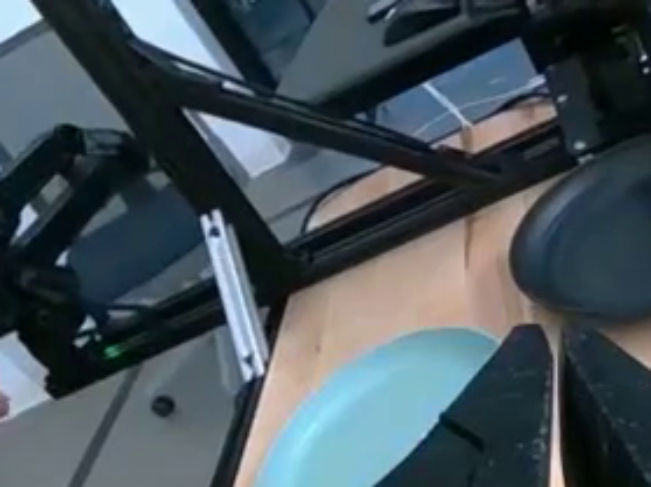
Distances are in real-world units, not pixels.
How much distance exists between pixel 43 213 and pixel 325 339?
39.6 cm

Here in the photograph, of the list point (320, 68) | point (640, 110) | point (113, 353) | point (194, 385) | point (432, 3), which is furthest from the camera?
point (194, 385)

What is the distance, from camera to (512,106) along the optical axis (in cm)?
80.6

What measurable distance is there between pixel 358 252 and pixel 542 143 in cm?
19.8

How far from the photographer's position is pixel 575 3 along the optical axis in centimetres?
41.4

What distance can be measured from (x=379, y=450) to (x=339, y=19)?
3.298 ft

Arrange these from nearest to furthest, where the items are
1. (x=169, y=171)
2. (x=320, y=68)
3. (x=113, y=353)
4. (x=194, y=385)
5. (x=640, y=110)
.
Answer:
(x=640, y=110) < (x=169, y=171) < (x=113, y=353) < (x=320, y=68) < (x=194, y=385)

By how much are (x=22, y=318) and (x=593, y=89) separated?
1.900ft

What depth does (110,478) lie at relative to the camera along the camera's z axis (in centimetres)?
246.5

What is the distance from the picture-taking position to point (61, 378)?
2.766 feet

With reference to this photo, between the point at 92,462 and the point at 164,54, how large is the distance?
2188 millimetres

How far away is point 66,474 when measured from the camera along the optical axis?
2.638m

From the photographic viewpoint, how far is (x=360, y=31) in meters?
1.198

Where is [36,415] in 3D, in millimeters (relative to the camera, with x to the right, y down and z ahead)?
(-1058, 647, 3141)

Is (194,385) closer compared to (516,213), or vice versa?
(516,213)

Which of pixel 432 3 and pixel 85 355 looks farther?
pixel 432 3

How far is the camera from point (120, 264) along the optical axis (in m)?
2.376

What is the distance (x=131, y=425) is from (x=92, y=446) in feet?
0.491

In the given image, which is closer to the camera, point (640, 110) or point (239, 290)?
point (640, 110)

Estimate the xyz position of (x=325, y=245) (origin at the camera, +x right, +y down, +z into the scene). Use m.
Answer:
(0.004, 0.002, 0.756)

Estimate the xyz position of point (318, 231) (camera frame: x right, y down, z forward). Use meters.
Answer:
(-0.003, -0.012, 0.775)

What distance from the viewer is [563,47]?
1.959 feet

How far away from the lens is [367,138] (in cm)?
66.9
